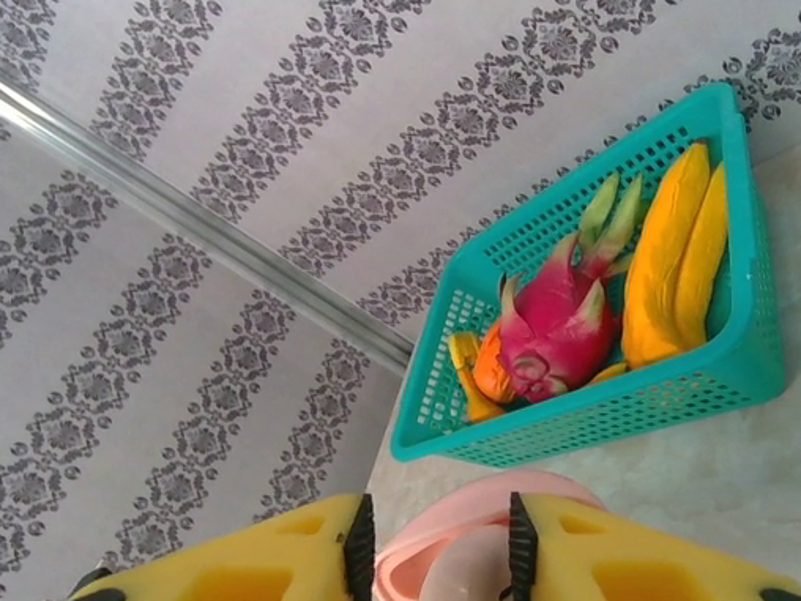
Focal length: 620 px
The pink dragon fruit located at column 543, row 332 lies ahead of the gripper tips, along the gripper axis, by 374mm.
From the hand's current position, the pink dragon fruit located at column 543, row 332 is to the right.
